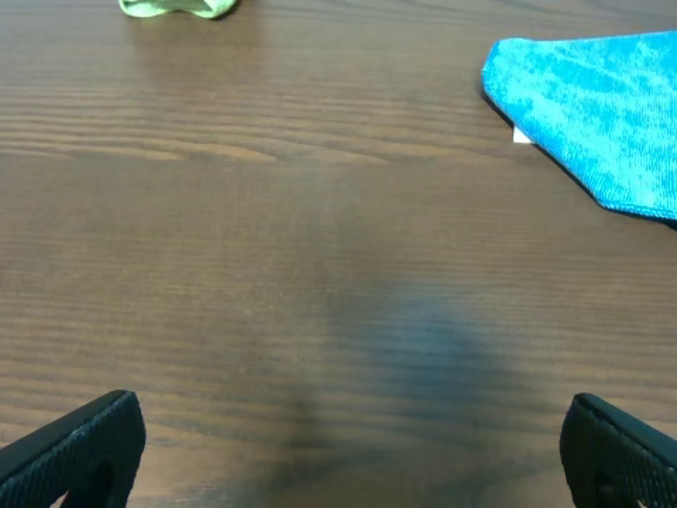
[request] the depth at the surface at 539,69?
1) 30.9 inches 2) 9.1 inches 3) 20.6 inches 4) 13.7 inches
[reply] 4)
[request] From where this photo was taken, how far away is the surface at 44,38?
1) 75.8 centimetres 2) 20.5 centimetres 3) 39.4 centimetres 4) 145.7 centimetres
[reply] 3)
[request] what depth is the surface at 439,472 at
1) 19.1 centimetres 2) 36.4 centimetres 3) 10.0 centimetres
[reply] 1)
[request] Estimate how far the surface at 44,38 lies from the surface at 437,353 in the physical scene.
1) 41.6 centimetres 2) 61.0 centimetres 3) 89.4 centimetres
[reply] 1)
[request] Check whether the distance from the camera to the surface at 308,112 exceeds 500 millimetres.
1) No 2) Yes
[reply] 1)
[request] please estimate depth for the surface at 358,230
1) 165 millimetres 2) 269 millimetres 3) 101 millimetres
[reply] 2)
